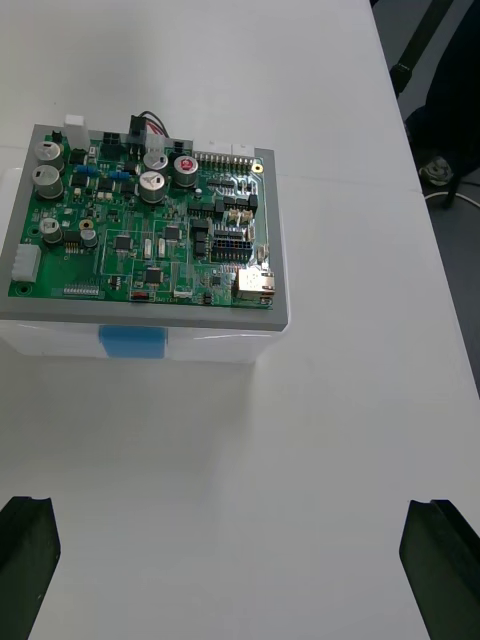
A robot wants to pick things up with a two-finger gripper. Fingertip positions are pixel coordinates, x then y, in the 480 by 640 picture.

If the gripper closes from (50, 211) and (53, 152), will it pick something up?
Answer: No

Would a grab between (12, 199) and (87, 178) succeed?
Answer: Yes

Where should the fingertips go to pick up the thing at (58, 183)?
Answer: [[25, 191], [73, 182]]

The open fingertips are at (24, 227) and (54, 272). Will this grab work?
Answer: No

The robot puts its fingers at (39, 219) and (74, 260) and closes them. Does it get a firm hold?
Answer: Yes

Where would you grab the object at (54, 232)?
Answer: [[30, 227], [112, 247]]

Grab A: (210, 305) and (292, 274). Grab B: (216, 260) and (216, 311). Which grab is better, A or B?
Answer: A

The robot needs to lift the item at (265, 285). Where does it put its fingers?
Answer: [[252, 263], [253, 313]]

